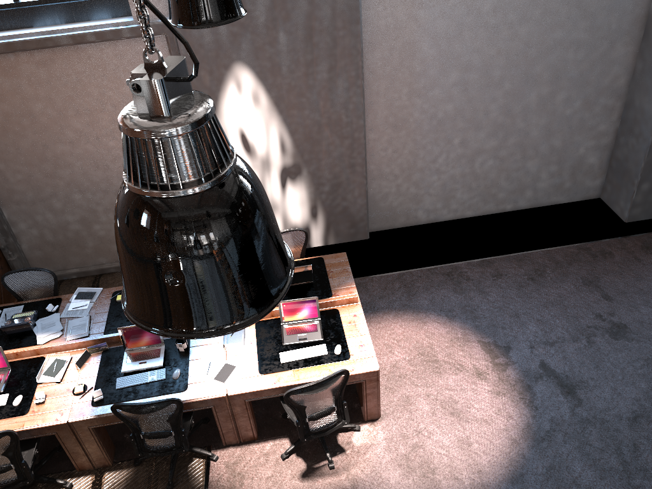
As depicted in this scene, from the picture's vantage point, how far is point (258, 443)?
17.7 feet

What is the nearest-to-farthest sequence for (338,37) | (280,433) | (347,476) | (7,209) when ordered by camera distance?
(347,476) < (280,433) < (338,37) < (7,209)

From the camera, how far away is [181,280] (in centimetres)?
124

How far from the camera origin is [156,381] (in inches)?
202

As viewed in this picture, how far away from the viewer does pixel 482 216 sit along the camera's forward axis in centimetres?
804

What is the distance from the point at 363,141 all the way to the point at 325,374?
2.95m

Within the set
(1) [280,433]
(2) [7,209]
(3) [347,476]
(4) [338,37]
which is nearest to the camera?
(3) [347,476]

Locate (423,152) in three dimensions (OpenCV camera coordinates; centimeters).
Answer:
(127, -119, 731)

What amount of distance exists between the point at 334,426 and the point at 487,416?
1.55 m

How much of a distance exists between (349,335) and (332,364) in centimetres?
39

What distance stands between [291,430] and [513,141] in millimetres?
4638

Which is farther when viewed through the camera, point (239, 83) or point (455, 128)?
point (455, 128)

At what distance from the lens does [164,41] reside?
19.7 ft

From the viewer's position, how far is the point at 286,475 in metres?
5.10

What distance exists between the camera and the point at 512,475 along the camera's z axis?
494 cm

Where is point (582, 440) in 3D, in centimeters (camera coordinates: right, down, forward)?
(235, 179, 516)

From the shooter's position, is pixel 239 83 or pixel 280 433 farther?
pixel 239 83

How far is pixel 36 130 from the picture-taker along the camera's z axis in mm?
6385

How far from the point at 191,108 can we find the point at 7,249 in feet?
23.3

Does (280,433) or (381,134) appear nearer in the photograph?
(280,433)

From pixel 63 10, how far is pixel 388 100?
3.66 meters

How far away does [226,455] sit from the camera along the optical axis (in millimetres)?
5306

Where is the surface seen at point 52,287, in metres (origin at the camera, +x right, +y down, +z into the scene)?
(-2.99, 0.47, 6.18)
